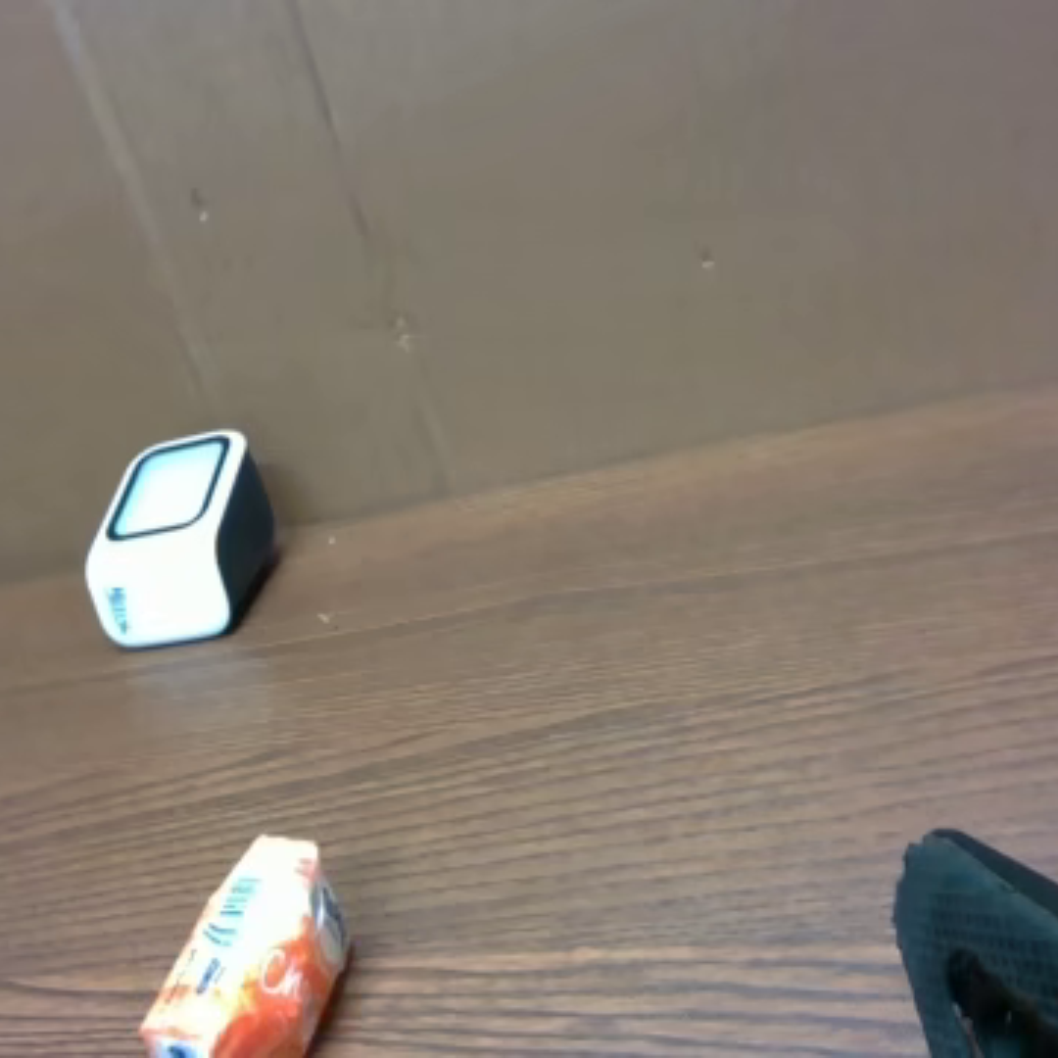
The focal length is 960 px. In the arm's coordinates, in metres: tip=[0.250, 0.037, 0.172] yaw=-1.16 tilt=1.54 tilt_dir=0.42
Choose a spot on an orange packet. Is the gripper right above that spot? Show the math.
Orange packet: at (257, 971)
Where the gripper would land: below the picture
Gap right in the picture ≈ -0.101 m
Gap up in the picture ≈ 0.121 m
Picture right, in the arm's axes = (cos(yaw), sin(yaw)) = (cos(-1.16), sin(-1.16)) = (0.399, -0.917)
Picture up, in the arm's axes = (-sin(yaw), cos(yaw)) = (0.917, 0.399)
Move = gap right × picture right + gap up × picture up = -0.101 × (0.399, -0.917) + 0.121 × (0.917, 0.399) = (0.071, 0.141) m
Target = tip + move = (0.250, 0.037) + (0.071, 0.141) = (0.321, 0.178) m
Distance to move = √(0.071² + 0.141²) = 0.158 m
Lined up (within 0.02 m)? 0.158 ≥ 0.02, so no
